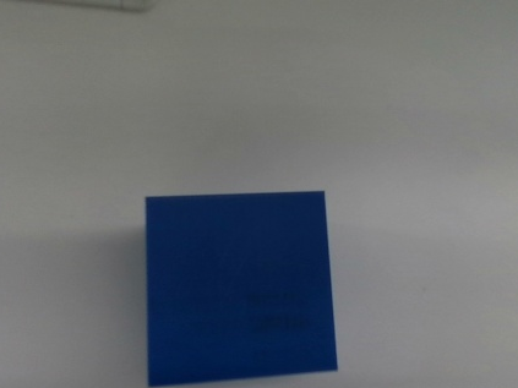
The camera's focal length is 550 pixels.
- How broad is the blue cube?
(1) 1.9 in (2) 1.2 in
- (1) 1.9 in
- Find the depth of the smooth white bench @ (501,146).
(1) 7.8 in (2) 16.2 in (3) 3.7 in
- (1) 7.8 in
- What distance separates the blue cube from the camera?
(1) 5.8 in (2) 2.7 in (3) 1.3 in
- (1) 5.8 in
